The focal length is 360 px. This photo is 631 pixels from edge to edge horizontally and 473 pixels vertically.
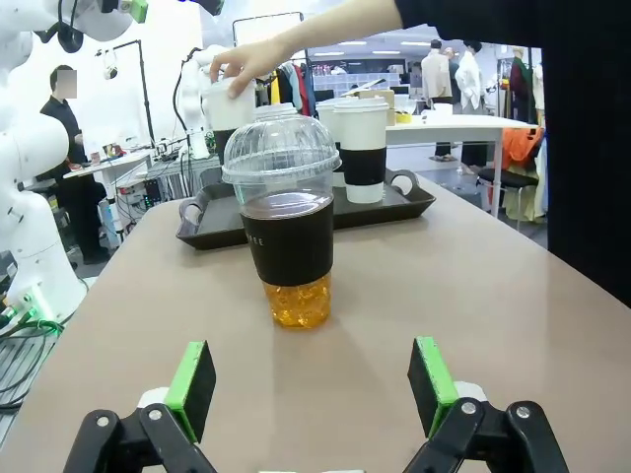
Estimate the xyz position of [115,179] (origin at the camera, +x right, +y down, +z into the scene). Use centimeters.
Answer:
(-138.3, -45.3, 216.9)

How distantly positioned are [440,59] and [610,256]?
505.8 centimetres

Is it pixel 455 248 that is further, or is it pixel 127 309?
pixel 455 248

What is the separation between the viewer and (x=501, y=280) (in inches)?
13.68

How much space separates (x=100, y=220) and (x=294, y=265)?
3.036 m

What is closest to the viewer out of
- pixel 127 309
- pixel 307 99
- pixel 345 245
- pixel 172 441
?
pixel 172 441

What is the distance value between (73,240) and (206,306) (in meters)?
3.221

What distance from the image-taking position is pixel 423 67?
4.572 m

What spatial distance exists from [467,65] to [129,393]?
174.00 inches

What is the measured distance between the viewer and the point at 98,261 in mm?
2666

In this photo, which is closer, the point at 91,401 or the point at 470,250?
the point at 91,401

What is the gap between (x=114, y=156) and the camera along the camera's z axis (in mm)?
1974

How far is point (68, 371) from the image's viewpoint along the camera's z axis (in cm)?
26.6

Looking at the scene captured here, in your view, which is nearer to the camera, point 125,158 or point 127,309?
point 127,309

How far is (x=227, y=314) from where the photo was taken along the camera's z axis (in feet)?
1.123

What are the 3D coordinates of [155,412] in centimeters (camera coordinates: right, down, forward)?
(-4.7, 4.9, 9.0)

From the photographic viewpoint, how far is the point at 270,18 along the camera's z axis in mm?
3992

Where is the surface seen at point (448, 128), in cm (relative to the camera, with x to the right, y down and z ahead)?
(70.4, -62.7, 175.9)

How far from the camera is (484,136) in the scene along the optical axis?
6.234ft

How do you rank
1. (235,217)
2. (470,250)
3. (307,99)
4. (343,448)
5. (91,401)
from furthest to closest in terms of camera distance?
(307,99) > (235,217) > (470,250) > (91,401) > (343,448)

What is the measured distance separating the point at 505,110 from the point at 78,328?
5.427 m

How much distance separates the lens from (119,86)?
204.8 centimetres

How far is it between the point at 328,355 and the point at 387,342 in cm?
5.0
